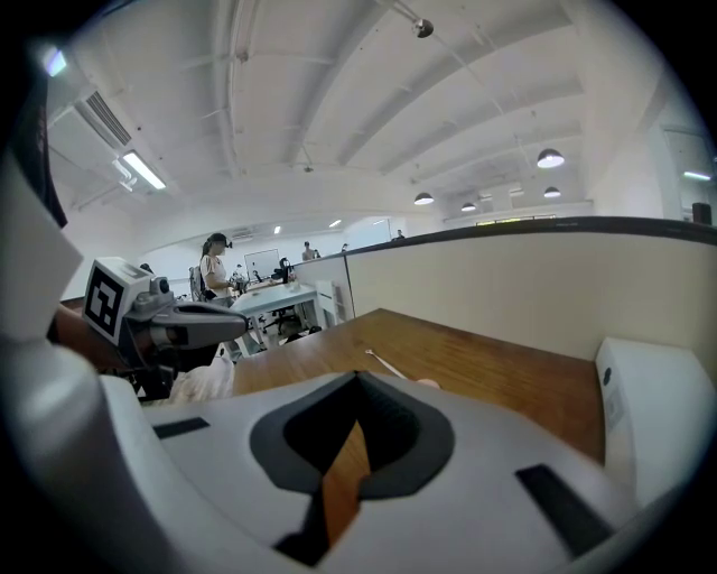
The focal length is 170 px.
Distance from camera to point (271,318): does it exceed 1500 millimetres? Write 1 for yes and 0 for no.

1

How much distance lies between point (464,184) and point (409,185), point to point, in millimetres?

1826 millimetres

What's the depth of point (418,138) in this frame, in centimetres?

302.0 centimetres

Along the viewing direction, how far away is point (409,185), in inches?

194.7 inches

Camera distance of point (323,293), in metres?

1.238 metres

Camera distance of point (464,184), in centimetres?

447.9 centimetres

